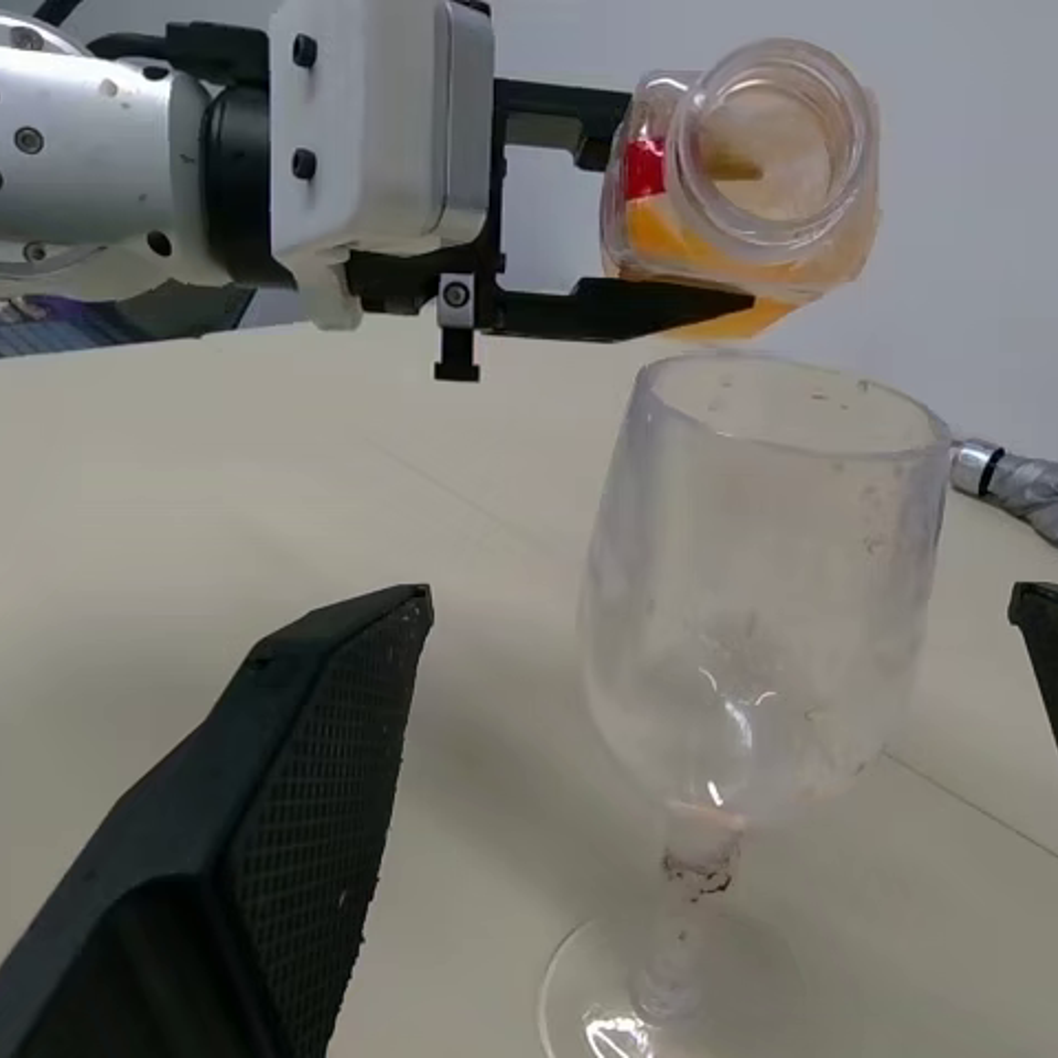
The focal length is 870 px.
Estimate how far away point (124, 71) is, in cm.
18.8
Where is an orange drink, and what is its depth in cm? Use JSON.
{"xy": [699, 247], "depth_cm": 17.8}
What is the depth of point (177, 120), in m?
0.190
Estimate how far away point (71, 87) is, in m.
0.185
